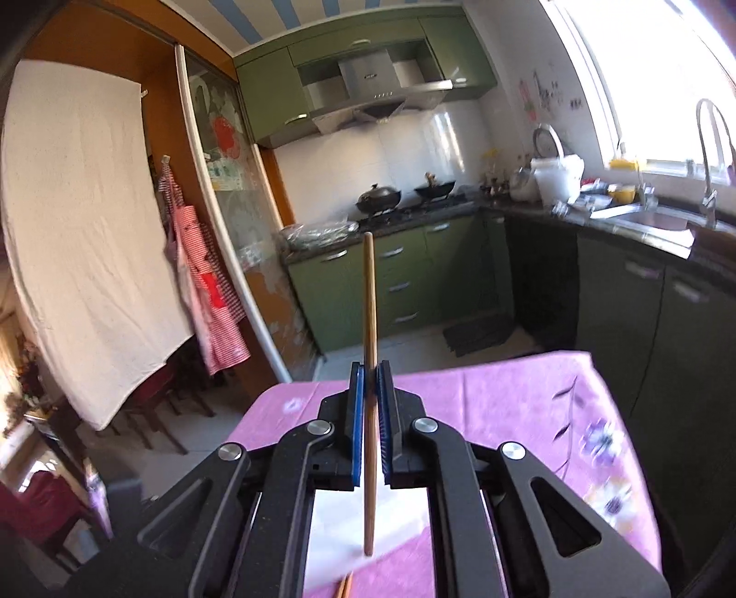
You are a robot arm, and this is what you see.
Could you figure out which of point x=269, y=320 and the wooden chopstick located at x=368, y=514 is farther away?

Point x=269, y=320, by depth.

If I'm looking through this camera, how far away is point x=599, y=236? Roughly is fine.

Maybe 0.6 meters.

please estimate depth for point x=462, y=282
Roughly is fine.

1.8 meters, roughly.

